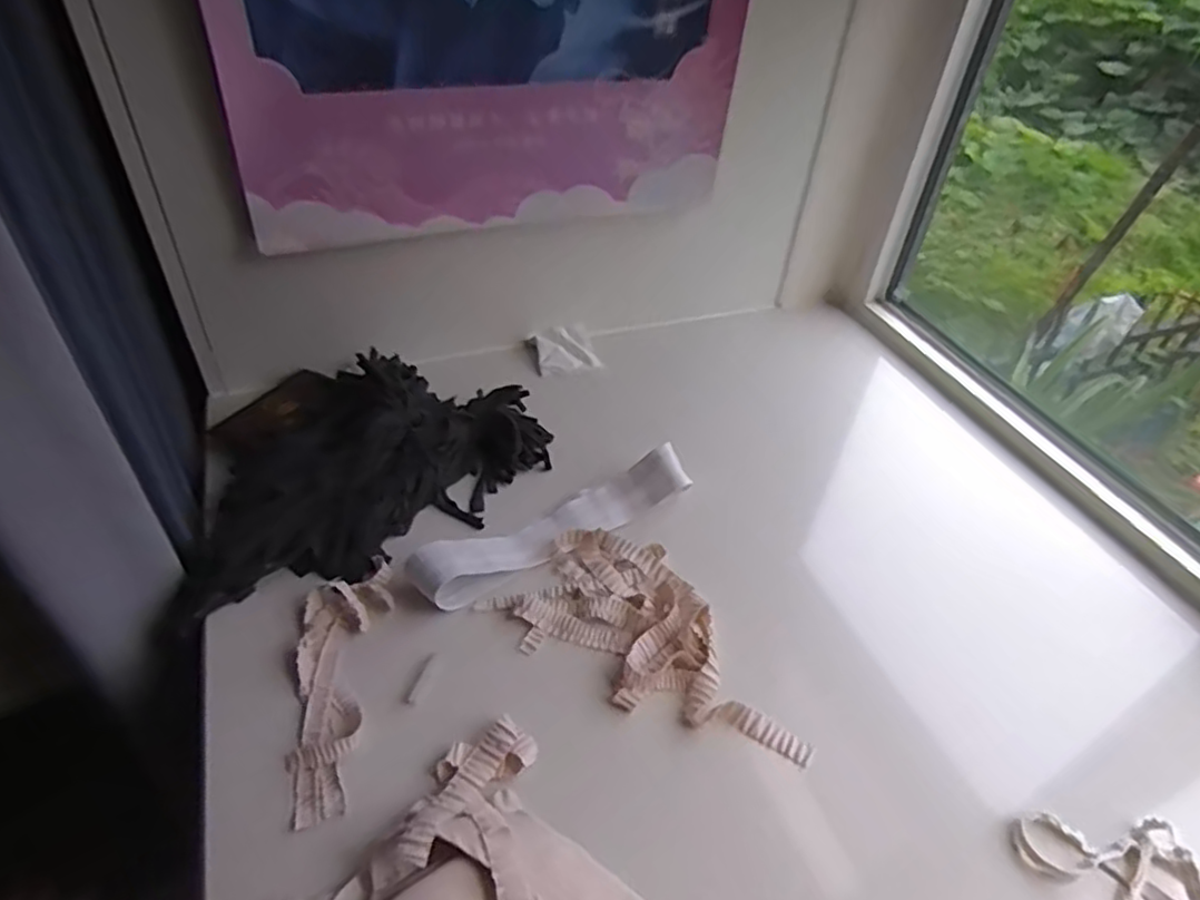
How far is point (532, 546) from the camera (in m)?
0.676
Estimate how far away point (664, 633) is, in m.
0.617
